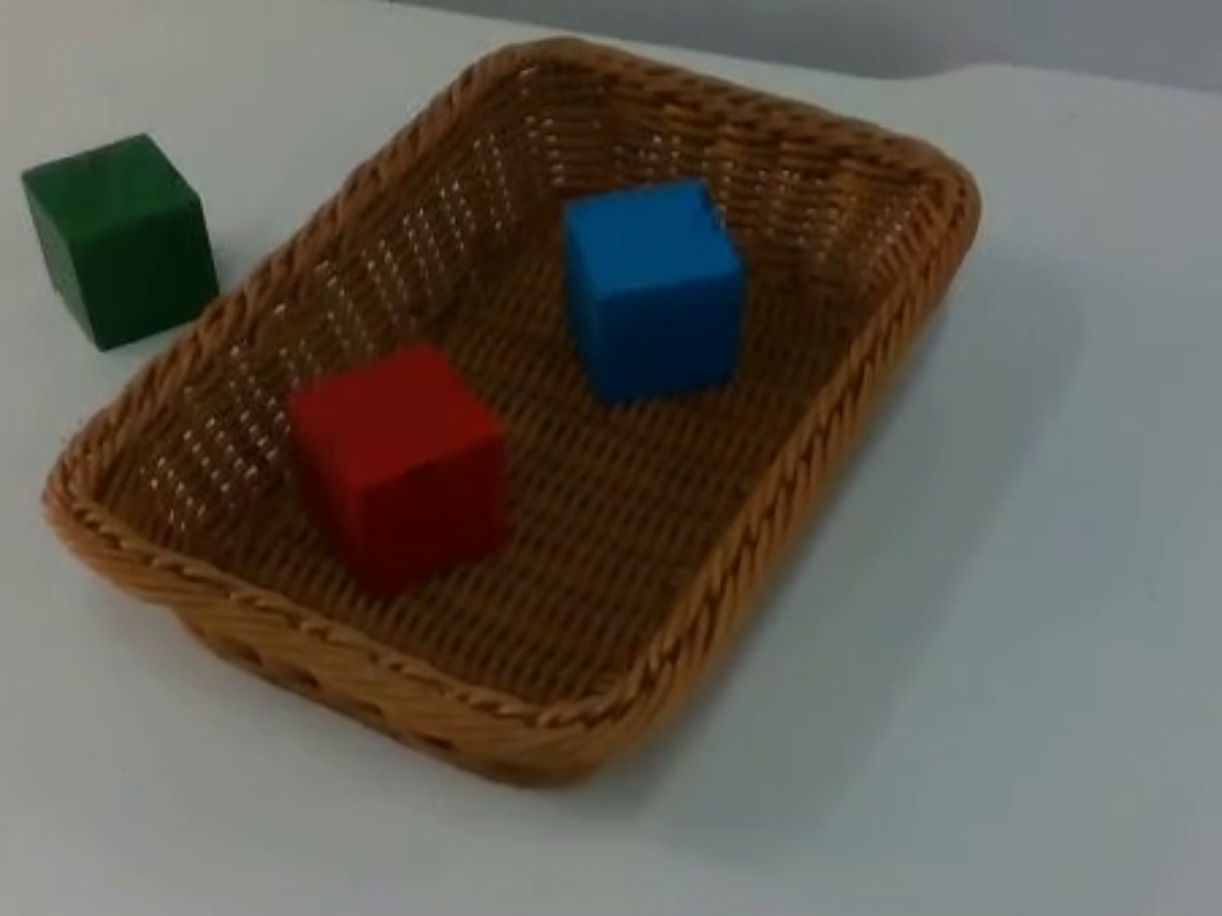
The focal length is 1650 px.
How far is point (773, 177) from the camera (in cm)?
59.7
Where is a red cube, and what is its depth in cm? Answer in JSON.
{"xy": [402, 462], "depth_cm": 47.5}
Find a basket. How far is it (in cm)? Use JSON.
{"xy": [391, 695], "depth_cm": 42.4}
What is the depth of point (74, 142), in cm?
68.9
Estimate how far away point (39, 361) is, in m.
0.597
